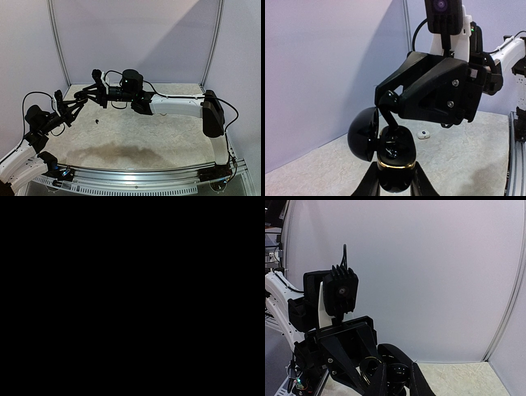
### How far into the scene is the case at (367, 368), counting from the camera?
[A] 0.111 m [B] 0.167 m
[A] 0.111 m

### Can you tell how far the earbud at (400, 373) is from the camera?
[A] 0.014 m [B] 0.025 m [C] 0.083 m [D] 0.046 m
[C] 0.083 m

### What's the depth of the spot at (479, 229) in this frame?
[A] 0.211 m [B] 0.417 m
[B] 0.417 m

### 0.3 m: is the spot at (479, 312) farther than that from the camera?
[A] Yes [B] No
[A] Yes

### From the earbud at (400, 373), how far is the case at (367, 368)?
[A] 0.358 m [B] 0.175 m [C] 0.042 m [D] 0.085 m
[C] 0.042 m

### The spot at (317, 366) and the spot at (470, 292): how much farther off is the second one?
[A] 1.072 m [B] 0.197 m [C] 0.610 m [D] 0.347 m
[D] 0.347 m

